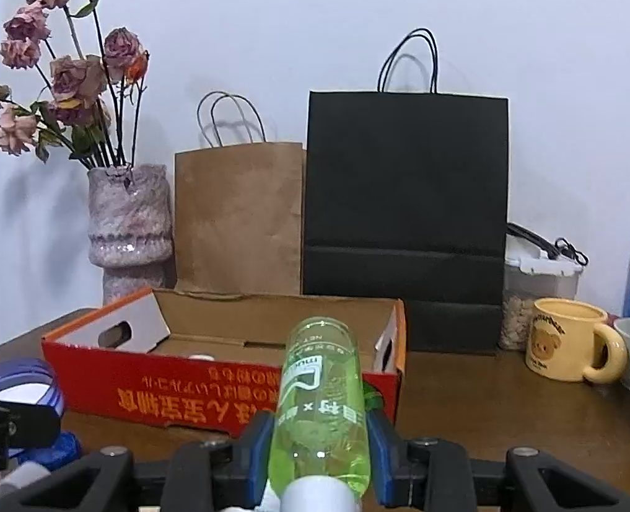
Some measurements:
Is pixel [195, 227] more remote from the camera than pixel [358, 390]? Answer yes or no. yes
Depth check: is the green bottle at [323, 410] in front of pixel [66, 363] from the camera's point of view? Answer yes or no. yes
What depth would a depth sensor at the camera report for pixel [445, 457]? approx. 8.5cm
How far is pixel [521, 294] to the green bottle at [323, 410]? approx. 50.2cm
